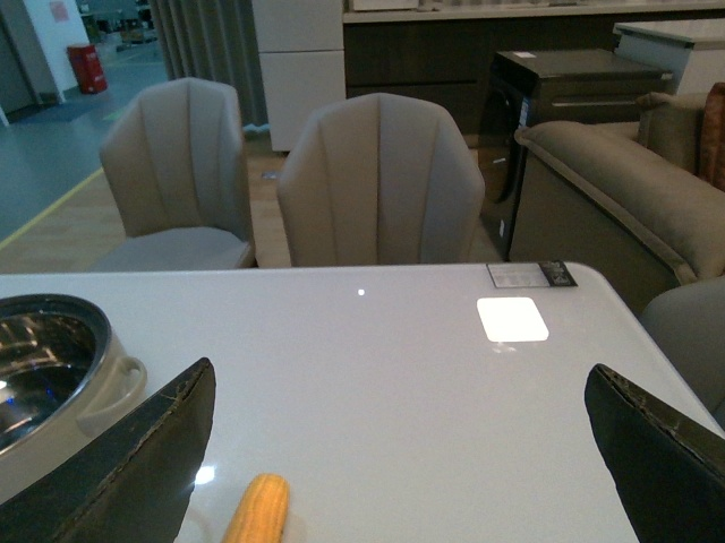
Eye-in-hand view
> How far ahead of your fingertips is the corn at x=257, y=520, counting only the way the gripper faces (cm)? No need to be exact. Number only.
14
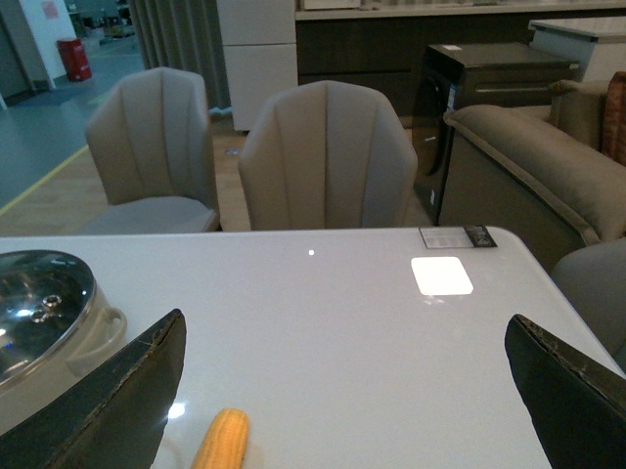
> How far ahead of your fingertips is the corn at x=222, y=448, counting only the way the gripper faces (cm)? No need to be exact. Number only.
15
